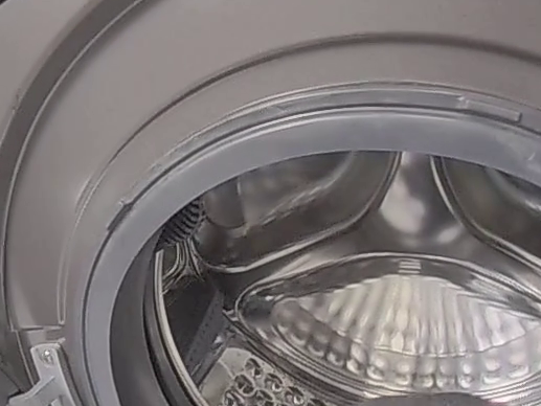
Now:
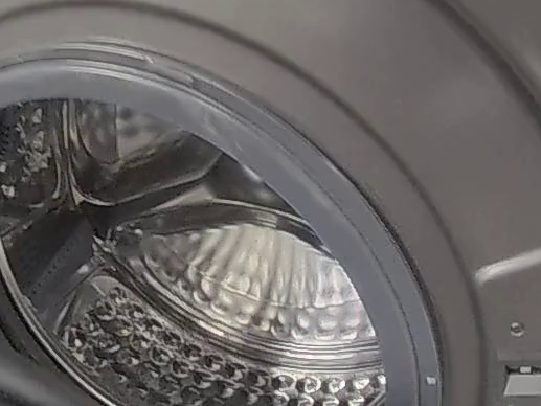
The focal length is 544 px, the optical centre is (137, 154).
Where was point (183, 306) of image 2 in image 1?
[330, 373]
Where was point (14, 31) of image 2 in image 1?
[261, 78]
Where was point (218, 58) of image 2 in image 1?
[530, 85]
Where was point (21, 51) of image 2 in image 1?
[276, 100]
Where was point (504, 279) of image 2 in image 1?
out of view
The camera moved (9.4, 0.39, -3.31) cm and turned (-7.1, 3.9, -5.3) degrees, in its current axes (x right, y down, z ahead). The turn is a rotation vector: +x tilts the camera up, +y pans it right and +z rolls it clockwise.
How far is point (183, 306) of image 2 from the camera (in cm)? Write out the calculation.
In image 1: (330, 373)
Lens distortion: too large to triangulate
Depth by eye ≈ 60.0 cm
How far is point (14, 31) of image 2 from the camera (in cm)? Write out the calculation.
In image 1: (261, 78)
Lens distortion: small
With the camera's turn undone = (261, 78) rotated by (7.1, -3.9, 5.3) degrees = (235, 20)
Parallax in x = 235 − 14 = 221 px
Pixels from centre = 235 − 137 = 98 px
Depth = (focal length × move right − pixels from centre × move ahead) / parallax = (544 × 9.4 − 98 × (-3.31)) / 221 = (5113.6 − (-324.38)) / 221 = 5437.98 / 221 = 24.6 cm
